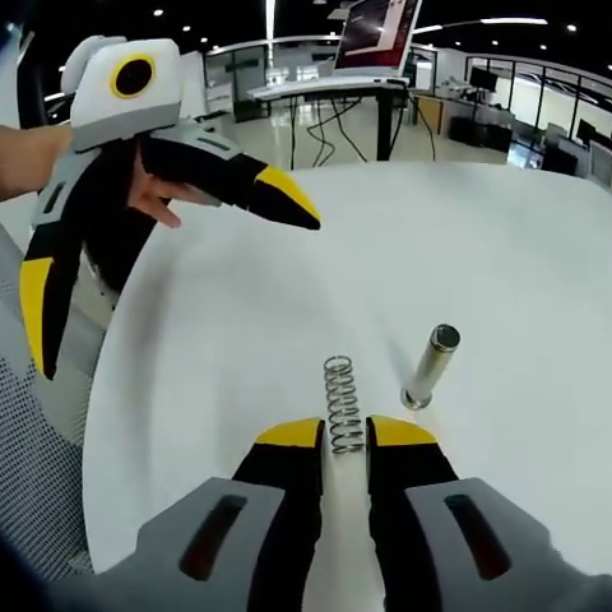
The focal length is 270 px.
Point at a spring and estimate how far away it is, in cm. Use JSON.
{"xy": [341, 399], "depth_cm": 13.2}
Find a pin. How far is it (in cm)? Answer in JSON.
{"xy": [430, 365], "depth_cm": 10.4}
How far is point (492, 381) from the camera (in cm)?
13.5
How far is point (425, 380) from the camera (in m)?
0.114
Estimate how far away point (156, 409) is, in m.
0.128
